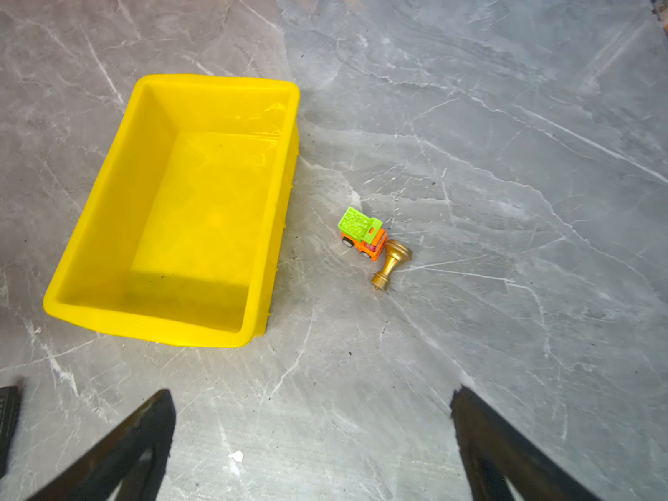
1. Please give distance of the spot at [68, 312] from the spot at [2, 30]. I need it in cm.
57.4 centimetres
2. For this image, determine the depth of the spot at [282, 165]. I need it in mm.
252 millimetres
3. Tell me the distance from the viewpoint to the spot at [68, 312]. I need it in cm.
21.2 centimetres
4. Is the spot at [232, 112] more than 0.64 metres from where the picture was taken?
no
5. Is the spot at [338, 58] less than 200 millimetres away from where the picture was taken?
no
